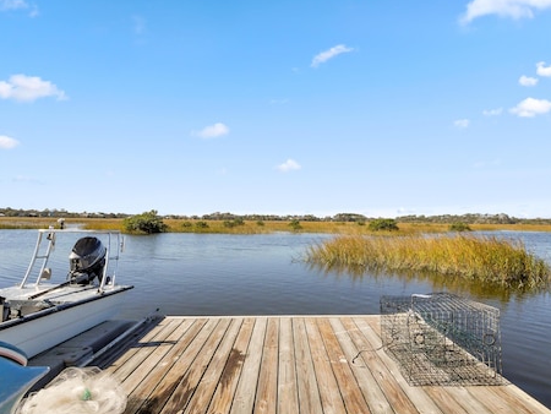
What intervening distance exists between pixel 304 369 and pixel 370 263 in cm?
1382

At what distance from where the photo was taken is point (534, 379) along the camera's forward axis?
19.0ft

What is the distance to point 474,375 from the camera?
175 inches

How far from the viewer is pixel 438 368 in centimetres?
468

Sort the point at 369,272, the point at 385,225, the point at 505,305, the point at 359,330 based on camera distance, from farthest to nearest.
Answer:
the point at 385,225, the point at 369,272, the point at 505,305, the point at 359,330

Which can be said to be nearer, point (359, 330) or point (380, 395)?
point (380, 395)

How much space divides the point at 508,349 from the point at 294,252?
16025 millimetres

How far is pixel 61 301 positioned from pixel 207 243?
23990mm

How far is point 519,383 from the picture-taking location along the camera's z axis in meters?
5.61

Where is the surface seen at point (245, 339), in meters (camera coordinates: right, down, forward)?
(-0.45, 2.02, 5.70)

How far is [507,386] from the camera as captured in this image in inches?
164

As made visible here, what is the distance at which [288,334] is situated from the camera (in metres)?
5.95

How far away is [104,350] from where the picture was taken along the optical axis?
5101 mm

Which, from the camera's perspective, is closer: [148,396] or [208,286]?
[148,396]

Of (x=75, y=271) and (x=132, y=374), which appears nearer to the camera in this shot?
(x=132, y=374)

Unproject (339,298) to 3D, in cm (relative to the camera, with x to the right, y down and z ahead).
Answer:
(192, 276, 1141)

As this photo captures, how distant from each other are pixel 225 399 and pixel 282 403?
55 centimetres

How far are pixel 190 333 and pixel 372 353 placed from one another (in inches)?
111

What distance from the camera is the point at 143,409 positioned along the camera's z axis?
3435 millimetres

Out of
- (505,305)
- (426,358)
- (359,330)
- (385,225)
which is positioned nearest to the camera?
(426,358)

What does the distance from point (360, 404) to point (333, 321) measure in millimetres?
3186

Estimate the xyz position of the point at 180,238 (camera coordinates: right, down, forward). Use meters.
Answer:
(-8.42, 2.87, 33.95)

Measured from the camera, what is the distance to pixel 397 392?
392 cm
